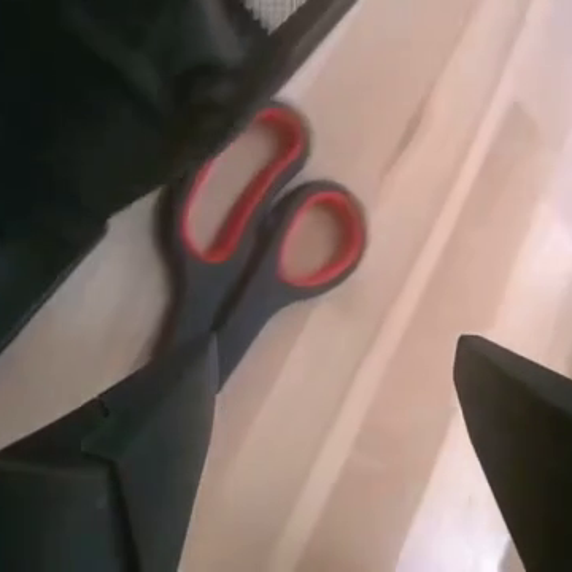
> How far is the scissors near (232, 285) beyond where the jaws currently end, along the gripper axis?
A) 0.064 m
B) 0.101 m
A
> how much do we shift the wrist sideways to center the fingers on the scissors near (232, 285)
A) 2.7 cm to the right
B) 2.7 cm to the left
B
